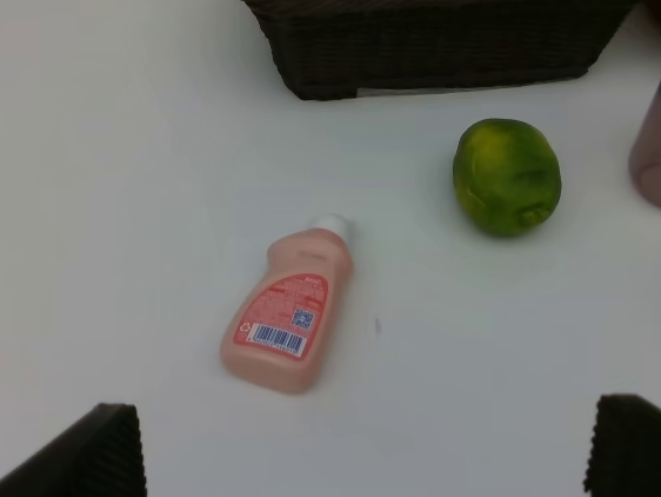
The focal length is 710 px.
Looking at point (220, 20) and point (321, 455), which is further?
point (220, 20)

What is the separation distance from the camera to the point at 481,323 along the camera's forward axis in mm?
419

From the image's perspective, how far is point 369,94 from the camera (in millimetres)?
528

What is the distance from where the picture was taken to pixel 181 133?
517 mm

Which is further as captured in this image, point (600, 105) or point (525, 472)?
point (600, 105)

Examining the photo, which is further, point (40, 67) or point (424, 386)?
point (40, 67)

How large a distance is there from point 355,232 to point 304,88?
121 mm

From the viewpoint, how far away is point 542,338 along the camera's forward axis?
1.354 feet

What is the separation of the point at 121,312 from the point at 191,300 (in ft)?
0.13

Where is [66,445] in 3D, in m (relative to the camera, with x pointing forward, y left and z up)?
(0.102, 0.037, -0.028)

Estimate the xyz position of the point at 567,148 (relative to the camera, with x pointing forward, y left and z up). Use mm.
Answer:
(503, -168, 70)

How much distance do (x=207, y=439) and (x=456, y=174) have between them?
214mm

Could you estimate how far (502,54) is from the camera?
0.49 m

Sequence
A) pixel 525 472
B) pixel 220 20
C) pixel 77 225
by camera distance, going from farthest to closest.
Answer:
pixel 220 20, pixel 77 225, pixel 525 472

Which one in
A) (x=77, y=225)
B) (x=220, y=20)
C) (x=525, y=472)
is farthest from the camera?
(x=220, y=20)

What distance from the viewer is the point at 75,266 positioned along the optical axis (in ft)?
1.47

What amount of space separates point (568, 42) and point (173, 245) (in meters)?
0.30

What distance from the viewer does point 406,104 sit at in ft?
1.75

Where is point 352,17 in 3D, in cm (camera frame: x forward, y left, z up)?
(44.9, -1.4, 14.5)

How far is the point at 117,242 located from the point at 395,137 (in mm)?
205

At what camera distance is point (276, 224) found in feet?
1.53

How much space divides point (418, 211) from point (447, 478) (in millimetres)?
177

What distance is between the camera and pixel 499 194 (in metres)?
0.41
